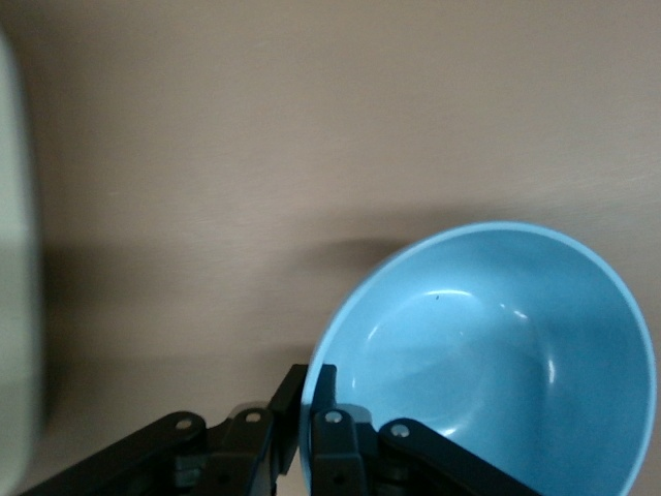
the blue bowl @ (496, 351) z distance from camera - 18 cm
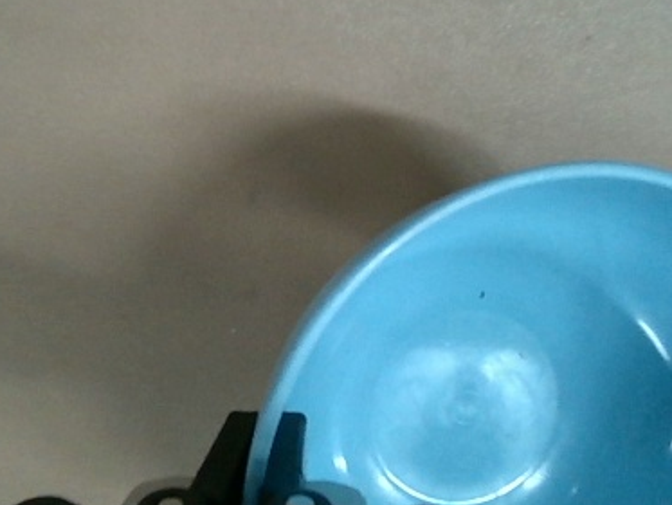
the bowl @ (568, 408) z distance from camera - 20 cm
